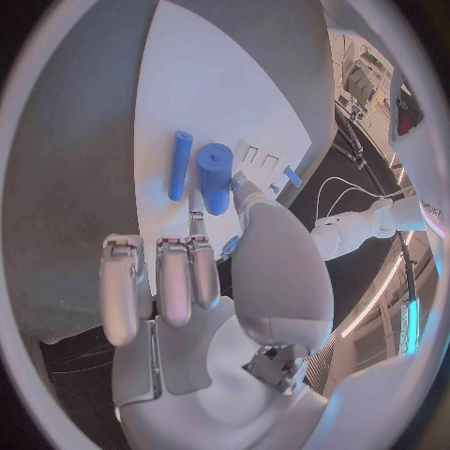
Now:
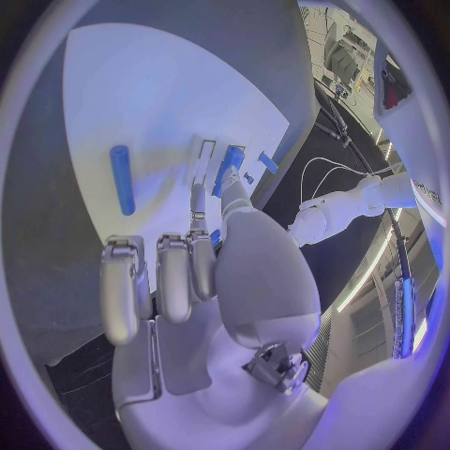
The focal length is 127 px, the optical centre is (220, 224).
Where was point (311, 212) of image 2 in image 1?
[326, 229]
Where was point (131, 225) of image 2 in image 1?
[172, 212]
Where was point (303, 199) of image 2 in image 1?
[318, 216]
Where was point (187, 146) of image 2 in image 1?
[235, 148]
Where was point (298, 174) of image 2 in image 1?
[315, 192]
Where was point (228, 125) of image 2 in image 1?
[267, 136]
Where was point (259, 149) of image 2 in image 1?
[286, 163]
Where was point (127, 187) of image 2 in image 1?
[186, 171]
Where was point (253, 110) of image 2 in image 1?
[287, 126]
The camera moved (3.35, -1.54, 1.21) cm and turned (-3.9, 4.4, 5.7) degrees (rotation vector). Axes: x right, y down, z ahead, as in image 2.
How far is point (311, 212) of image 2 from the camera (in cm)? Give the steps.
In image 1: (326, 229)
Lens distortion: too large to triangulate
Estimated depth ≈ 31.8 cm
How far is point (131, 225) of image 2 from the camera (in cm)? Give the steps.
In image 1: (172, 212)
Lens distortion: too large to triangulate
Estimated depth ≈ 12.5 cm
